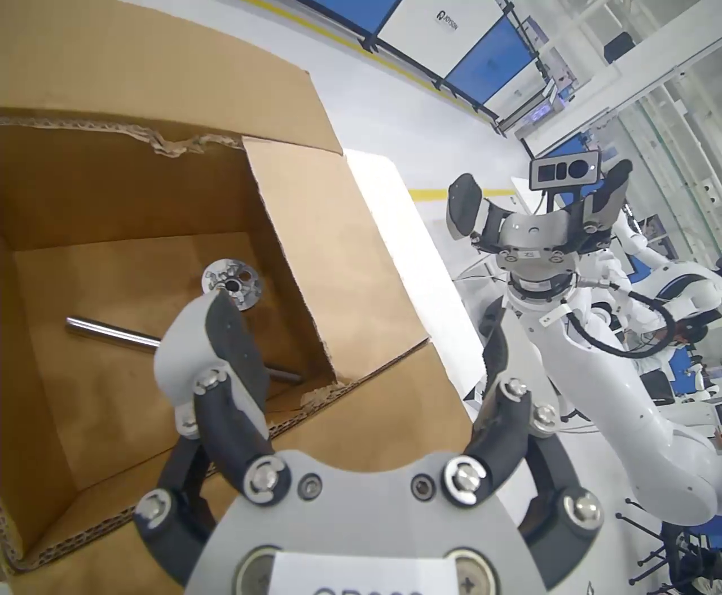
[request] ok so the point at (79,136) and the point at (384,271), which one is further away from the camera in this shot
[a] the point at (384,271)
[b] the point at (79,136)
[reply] a
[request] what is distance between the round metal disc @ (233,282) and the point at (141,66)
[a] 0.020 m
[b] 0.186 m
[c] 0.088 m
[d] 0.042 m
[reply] b
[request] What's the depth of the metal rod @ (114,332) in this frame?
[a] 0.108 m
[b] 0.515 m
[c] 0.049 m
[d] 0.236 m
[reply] d
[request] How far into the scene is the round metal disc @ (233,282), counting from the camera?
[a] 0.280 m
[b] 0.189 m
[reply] a
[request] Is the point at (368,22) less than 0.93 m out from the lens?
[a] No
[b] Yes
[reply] a
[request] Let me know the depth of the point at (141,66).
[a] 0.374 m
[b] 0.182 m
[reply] b
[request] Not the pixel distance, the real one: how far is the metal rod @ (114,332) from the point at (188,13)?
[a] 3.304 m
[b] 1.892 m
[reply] b
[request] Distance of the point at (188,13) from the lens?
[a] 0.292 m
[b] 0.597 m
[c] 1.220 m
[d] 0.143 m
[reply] c
